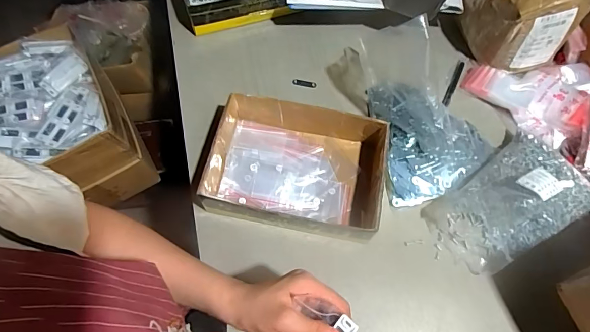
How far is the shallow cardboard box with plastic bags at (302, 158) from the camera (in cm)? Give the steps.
Edges: (197, 168), (382, 202)
Real span: about 28.7 cm
Apparent span = sqrt((382 - 197)^2 + (202 - 168)^2) = 188 px
Focal length: about 370 px
Depth = focal length * real span / apparent span = 370 * 28.7 / 188 = 56.5 cm
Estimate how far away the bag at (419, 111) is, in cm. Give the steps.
Edges: (387, 27), (445, 193)
Real span: about 29.6 cm
Apparent span = sqrt((445 - 387)^2 + (193 - 27)^2) = 176 px
Depth = focal length * real span / apparent span = 370 * 29.6 / 176 = 62.2 cm
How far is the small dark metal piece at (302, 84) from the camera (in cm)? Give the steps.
Edges: (292, 81), (316, 86)
Real span: about 4.6 cm
Apparent span = sqrt((316 - 292)^2 + (86 - 81)^2) = 25 px
Depth = focal length * real span / apparent span = 370 * 4.6 / 25 = 68.1 cm
